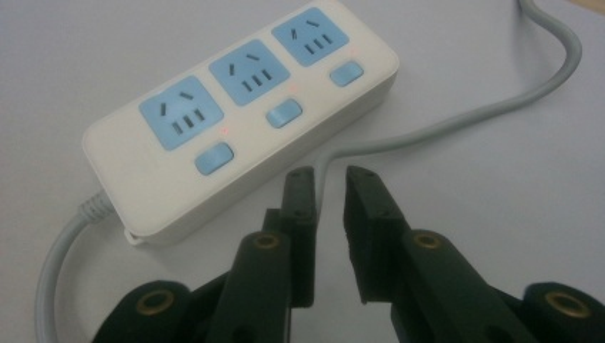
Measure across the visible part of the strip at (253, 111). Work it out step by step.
True span ≈ 16.5 cm
Endpoints: (109, 197), (380, 38)
Span in the image = sqrt((380 - 109)^2 + (197 - 38)^2) = 314 px
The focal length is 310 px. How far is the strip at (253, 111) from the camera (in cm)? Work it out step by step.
Distance from the camera = focal length * true span / span in the image = 310 * 16.5 / 314 = 16.3 cm
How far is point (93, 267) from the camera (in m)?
0.160
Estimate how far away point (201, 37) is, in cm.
21.5
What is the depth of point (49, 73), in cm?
20.3
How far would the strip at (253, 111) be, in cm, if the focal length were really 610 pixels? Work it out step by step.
Distance from the camera = focal length * true span / span in the image = 610 * 16.5 / 314 = 32.1 cm
